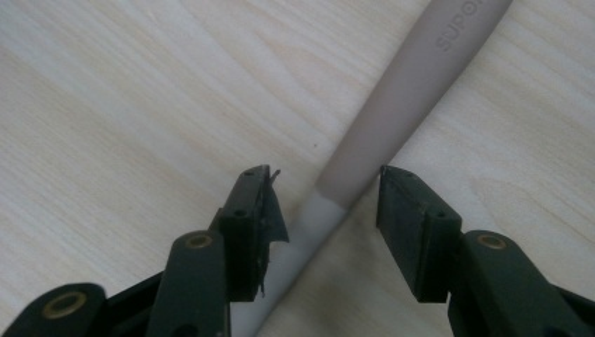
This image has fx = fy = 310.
the handle seen at (399,106)–pixel (34,97) distance = 6 inches
range to pixel (68,124) = 5 inches
the handle seen at (399,106) camera range = 4 inches
pixel (174,70) range from camera = 5 inches
